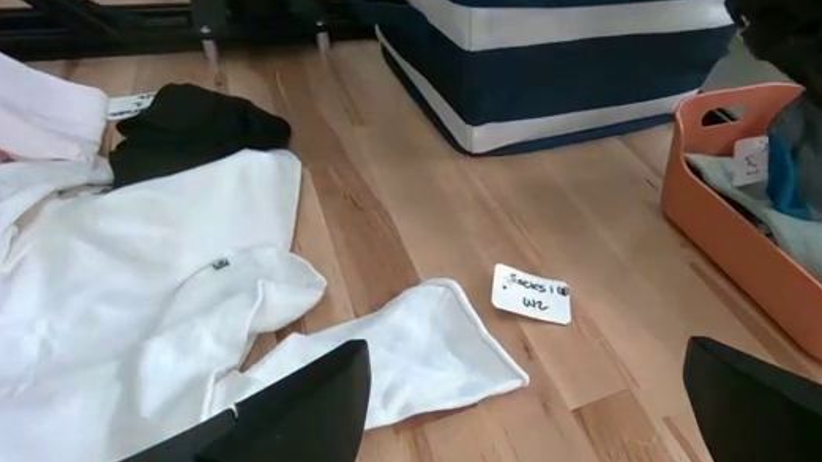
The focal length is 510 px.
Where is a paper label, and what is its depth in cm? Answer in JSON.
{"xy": [534, 294], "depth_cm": 31.8}
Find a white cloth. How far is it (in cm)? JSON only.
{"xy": [164, 303], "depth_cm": 27.6}
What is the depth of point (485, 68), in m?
0.35
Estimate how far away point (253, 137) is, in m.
0.37
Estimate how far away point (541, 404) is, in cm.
26.8
